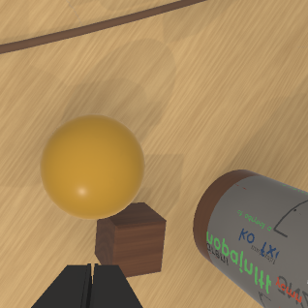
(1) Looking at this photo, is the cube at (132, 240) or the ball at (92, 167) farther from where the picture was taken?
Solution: The cube
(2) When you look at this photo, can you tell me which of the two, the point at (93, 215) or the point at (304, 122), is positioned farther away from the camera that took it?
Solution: The point at (304, 122)
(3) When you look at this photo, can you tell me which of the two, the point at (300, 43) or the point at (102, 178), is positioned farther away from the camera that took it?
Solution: The point at (300, 43)
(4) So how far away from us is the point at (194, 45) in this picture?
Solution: 7.8 inches
